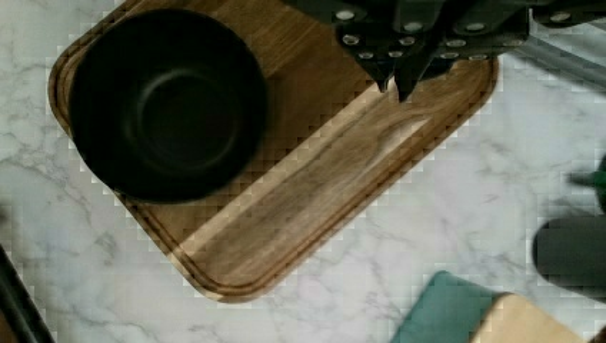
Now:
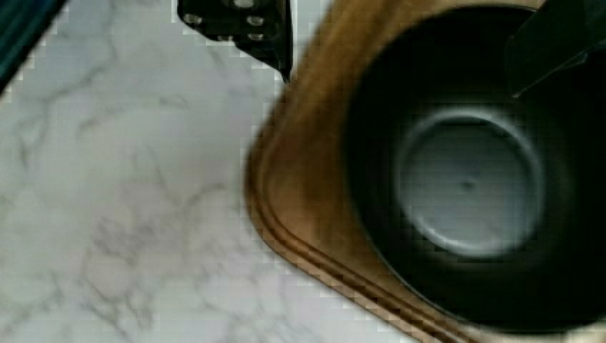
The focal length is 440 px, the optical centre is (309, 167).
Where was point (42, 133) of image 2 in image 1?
out of view
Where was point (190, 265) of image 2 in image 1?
[10, 109]
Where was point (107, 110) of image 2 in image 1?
out of view
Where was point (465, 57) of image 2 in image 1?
[202, 42]
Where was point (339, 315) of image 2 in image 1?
[85, 170]
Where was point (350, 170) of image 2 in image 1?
[85, 81]
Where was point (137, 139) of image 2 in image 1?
[8, 19]
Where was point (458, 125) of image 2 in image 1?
[199, 84]
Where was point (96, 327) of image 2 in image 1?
out of view
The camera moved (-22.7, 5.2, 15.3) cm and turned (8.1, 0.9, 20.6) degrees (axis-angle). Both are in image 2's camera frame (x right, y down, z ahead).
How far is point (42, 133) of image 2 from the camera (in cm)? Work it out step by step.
Same point in image 1: out of view, so can't triangulate
Estimated depth ≈ 32.1 cm
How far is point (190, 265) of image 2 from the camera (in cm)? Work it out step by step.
Same point in image 1: (10, 109)
Lens distortion: small
With the camera's turn undone = (10, 109) rotated by (-8.1, -0.9, -20.6) degrees = (7, 282)
Shift in x = 7 − 190 = -183 px
Pixels from centre = 7 − 309 = -302 px
Depth = (focal length × move right − pixels from centre × move ahead) / shift = (440 × (-22.7) − (-302) × 15.3) / (-183) = (-9988 − (-4620.6)) / (-183) = -5367.4 / (-183) = 29.3 cm
